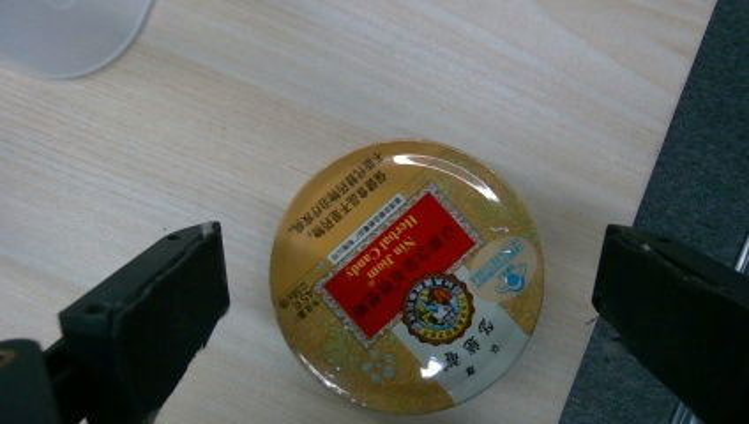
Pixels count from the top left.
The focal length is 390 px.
> Assess: is the red label too wide for a finger spread of 1.3 inches?
Nope.
> Relative to the red label @ (424,242), how far left/right, up/down and forward/back is the round herbal candy tin @ (407,260), using the camera's directions? Give it in inches.
Left: 0.2 inches, down: 0.2 inches, back: 0.0 inches.
